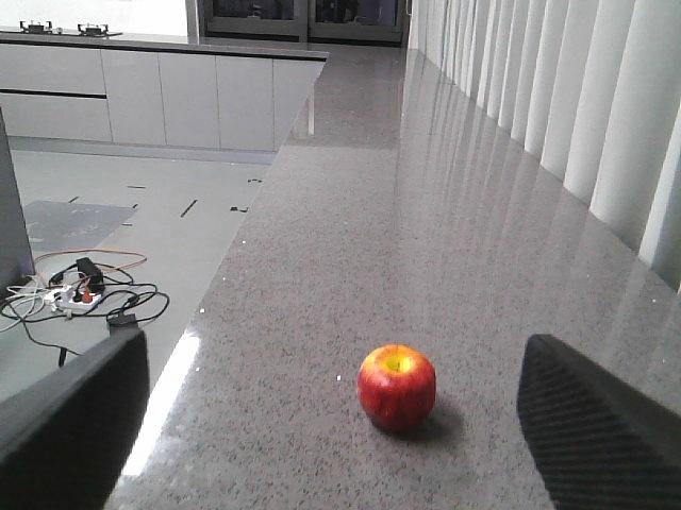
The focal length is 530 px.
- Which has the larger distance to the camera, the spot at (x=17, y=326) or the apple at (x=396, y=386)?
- the spot at (x=17, y=326)
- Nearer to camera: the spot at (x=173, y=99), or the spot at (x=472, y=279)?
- the spot at (x=472, y=279)
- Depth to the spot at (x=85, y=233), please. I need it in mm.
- around 2802 mm
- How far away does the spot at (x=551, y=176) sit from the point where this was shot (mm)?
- around 1225 mm
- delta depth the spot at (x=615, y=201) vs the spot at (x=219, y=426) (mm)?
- around 474 mm
